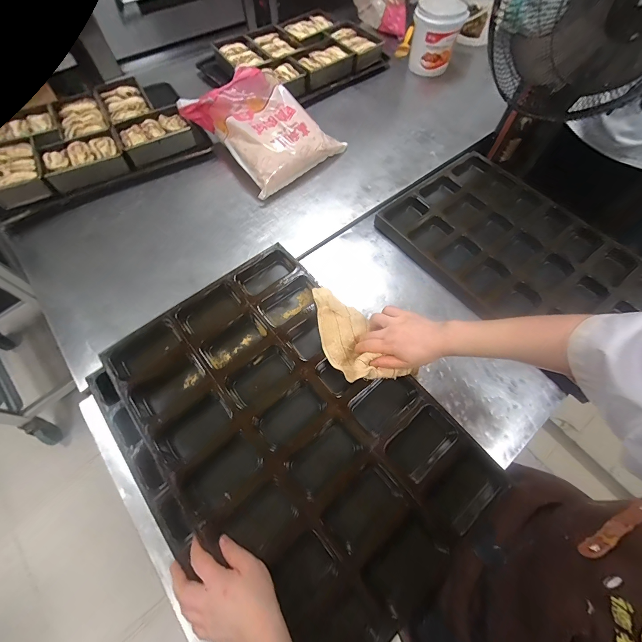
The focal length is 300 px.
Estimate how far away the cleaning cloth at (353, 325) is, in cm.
53.2
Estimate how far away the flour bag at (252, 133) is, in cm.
82.7
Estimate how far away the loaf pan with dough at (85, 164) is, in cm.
79.5
